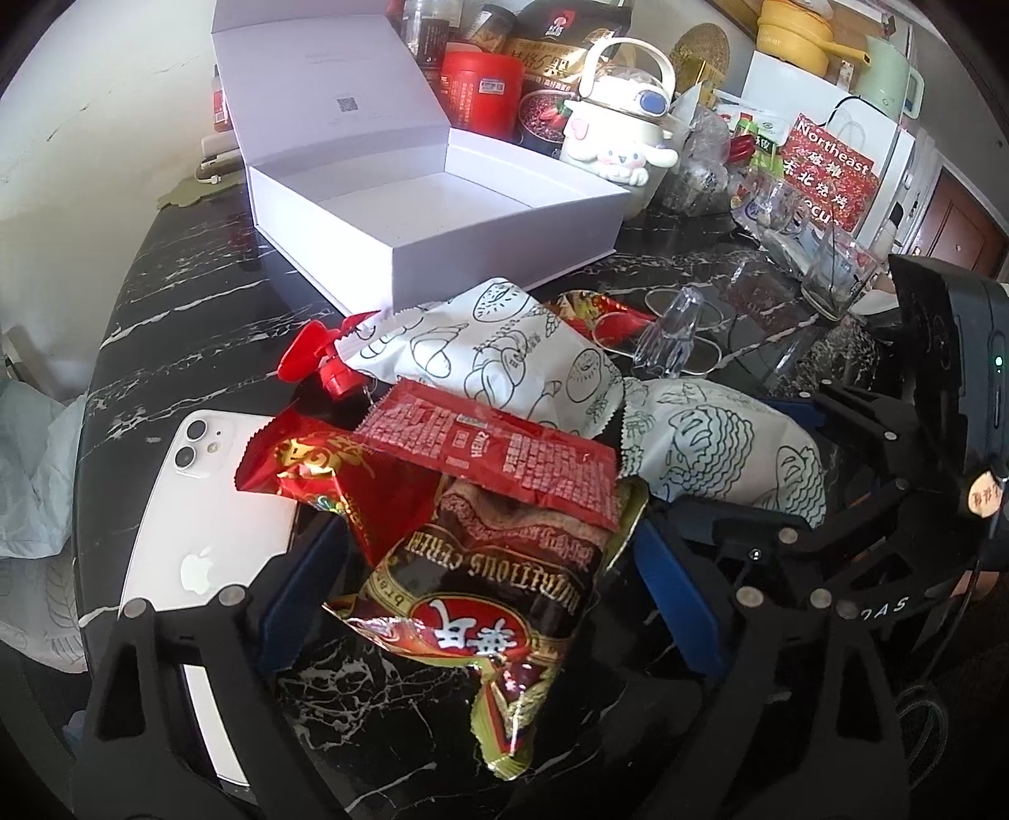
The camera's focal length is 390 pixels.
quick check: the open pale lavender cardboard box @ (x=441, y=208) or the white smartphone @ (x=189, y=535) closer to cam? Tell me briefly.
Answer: the white smartphone
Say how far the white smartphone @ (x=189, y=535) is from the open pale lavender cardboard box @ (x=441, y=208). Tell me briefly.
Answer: approx 30.3 cm
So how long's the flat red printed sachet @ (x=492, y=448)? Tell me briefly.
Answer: 7.4 cm.
